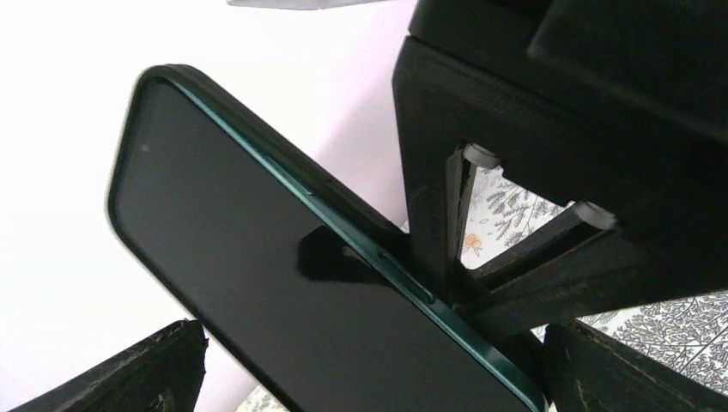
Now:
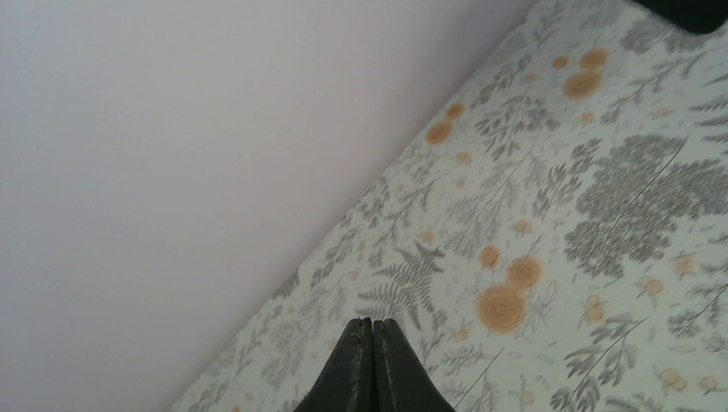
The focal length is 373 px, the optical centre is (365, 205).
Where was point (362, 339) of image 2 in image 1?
on the gripper
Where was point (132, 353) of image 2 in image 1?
out of view
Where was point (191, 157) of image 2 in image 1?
hidden
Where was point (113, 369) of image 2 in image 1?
out of view
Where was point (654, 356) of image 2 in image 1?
out of view
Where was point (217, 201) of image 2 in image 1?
hidden
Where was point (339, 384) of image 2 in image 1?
on the gripper
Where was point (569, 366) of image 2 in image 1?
out of view
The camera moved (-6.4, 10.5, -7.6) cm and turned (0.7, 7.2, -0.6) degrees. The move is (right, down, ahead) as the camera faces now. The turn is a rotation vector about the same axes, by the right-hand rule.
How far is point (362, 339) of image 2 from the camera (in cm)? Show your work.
Match in image 1: it moves with the camera, so can't triangulate
Estimated depth ≈ 7.8 cm
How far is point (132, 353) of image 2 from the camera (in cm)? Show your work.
Match in image 1: out of view, so can't triangulate
Estimated depth ≈ 47.8 cm
